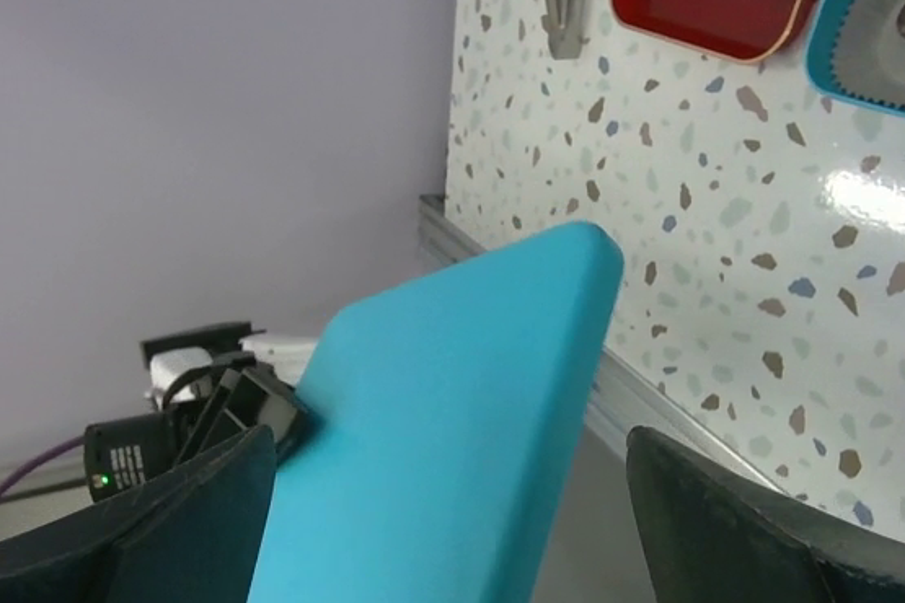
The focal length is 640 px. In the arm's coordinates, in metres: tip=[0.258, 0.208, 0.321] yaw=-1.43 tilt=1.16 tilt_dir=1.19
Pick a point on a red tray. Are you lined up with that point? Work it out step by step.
Red tray: at (731, 4)
Where the gripper would land, going straight down: (562, 401)
Gap right in the picture: about -0.217 m, after correcting for the viewing angle (in raw pixels, the point is right of the landing spot)
Gap up in the picture: about 0.120 m
Picture right, in the arm's axes = (cos(yaw), sin(yaw)) = (cos(-1.43), sin(-1.43)) = (0.140, -0.990)
Picture up, in the arm's axes = (-sin(yaw), cos(yaw)) = (0.990, 0.140)
Move = gap right * picture right + gap up * picture up = -0.217 * (0.140, -0.990) + 0.120 * (0.990, 0.140) = (0.088, 0.232) m
Goal = tip + move = (0.258, 0.208) + (0.088, 0.232) = (0.346, 0.440) m
Length of the move = sqrt(0.088^2 + 0.232^2) = 0.248 m
Lined up (within 0.02 m)? 0.248 >= 0.02, so no
